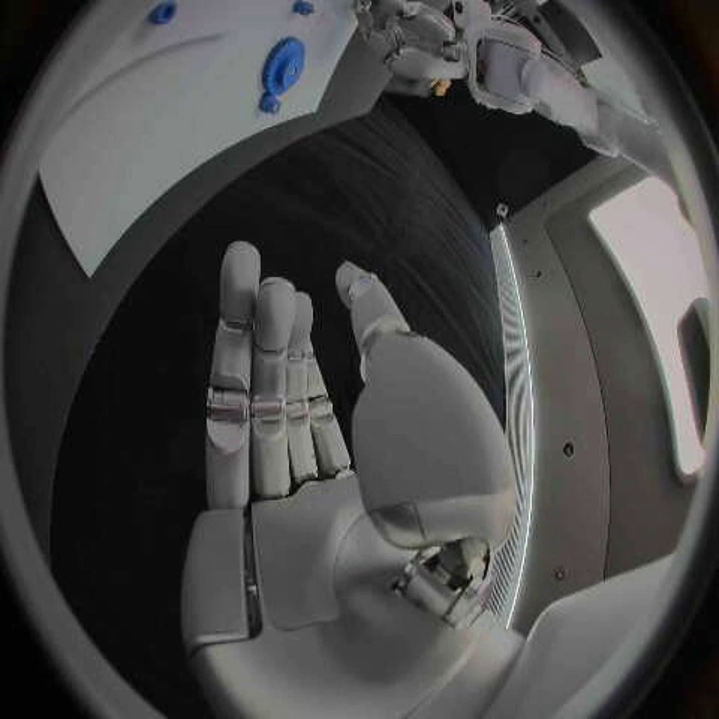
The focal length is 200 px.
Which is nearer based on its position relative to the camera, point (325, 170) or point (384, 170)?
point (325, 170)

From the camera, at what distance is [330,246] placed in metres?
0.71

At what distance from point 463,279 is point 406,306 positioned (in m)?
0.76

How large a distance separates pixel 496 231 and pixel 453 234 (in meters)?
1.49

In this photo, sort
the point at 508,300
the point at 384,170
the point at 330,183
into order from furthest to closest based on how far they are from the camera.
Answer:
the point at 508,300
the point at 384,170
the point at 330,183

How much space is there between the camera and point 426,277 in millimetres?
1035

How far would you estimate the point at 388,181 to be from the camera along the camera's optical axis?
41.35 inches

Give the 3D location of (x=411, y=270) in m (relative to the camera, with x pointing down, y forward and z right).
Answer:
(-0.361, 0.969, 0.297)

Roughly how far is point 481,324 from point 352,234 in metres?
1.14

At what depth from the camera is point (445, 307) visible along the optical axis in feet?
3.56

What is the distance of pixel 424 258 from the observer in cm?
106.8

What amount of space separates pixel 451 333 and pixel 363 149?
3.482 ft

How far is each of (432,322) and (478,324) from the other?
610 mm

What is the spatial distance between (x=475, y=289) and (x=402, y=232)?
2.723 ft

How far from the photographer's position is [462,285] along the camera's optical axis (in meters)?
1.28

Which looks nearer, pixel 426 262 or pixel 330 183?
pixel 330 183

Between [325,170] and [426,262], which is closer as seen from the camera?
[325,170]

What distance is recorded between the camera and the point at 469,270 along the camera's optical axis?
4.670ft

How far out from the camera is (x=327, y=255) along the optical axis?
2.283ft

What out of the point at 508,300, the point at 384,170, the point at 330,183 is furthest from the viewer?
the point at 508,300

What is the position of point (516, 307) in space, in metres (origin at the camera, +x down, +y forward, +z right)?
(-0.409, 1.626, 1.652)

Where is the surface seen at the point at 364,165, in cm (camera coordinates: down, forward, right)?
(-89.6, 96.3, 6.6)

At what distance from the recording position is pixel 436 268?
112.2cm
